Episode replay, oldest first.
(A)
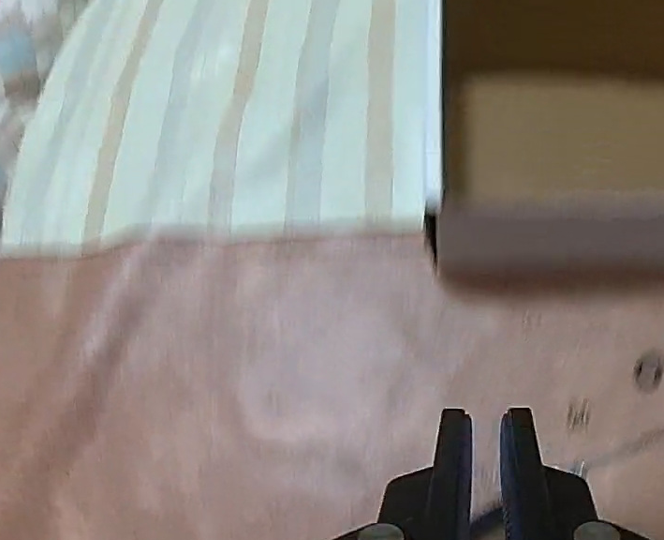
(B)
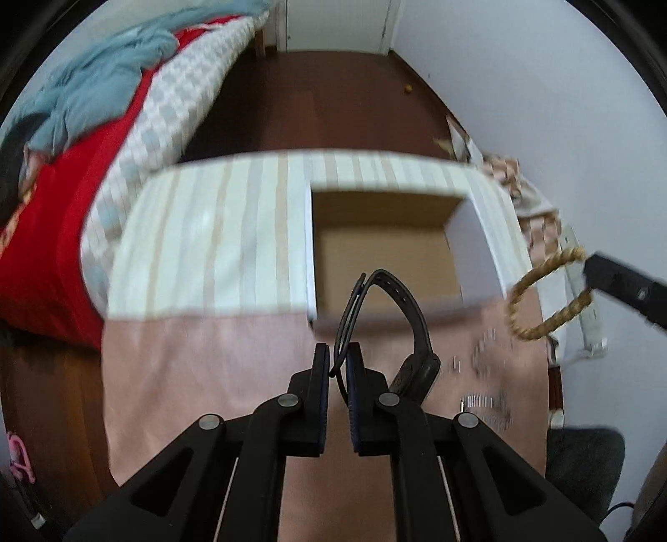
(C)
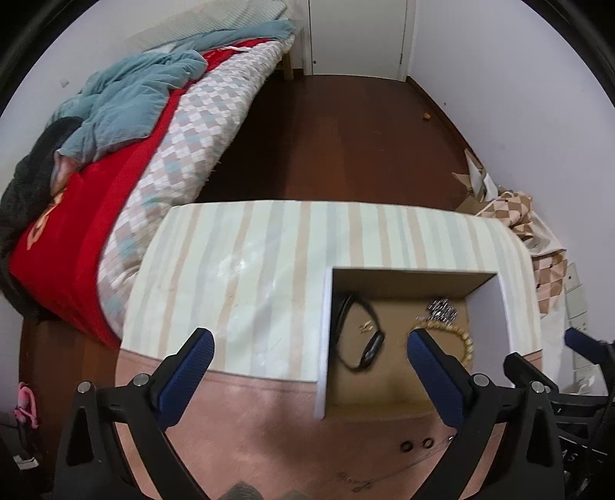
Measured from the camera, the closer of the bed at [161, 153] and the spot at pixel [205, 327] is the spot at pixel [205, 327].
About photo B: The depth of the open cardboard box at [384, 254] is 278 mm.
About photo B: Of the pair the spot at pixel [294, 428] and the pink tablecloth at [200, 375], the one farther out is the pink tablecloth at [200, 375].
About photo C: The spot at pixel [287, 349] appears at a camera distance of 225 mm.
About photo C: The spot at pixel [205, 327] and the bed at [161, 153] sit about 359 mm from each other.
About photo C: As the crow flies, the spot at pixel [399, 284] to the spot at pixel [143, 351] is 301 mm.
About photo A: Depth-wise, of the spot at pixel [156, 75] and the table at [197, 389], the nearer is the table at [197, 389].
